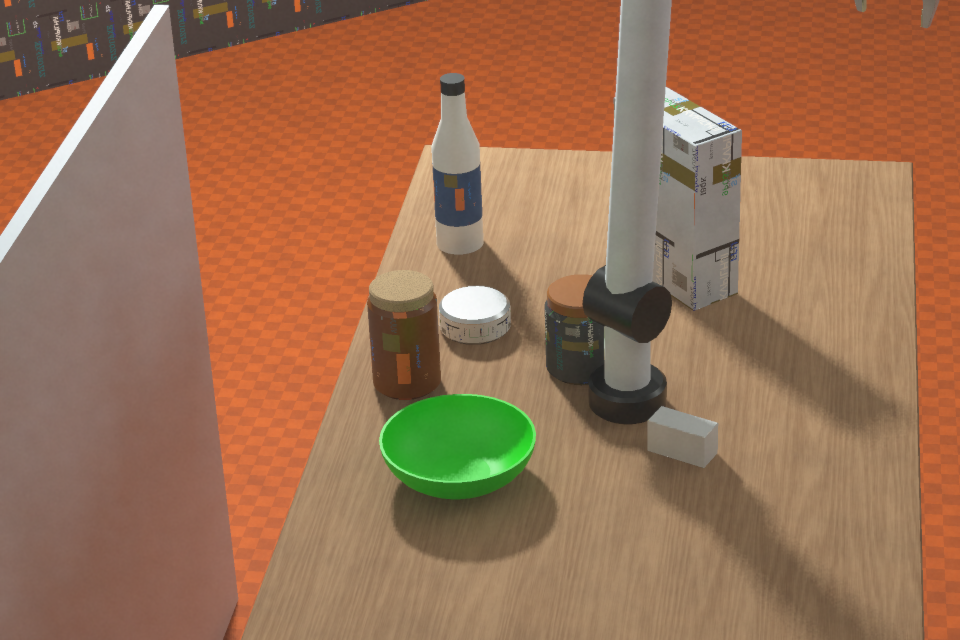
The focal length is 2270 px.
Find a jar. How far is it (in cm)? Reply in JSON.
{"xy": [571, 332], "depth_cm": 256.1}
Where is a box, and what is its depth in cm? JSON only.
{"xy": [682, 436], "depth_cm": 244.9}
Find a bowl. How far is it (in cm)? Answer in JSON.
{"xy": [457, 445], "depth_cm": 249.8}
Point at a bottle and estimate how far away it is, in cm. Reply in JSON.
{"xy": [456, 173], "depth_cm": 281.2}
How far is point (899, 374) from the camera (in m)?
2.60
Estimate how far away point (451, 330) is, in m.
2.68
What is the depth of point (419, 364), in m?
2.56
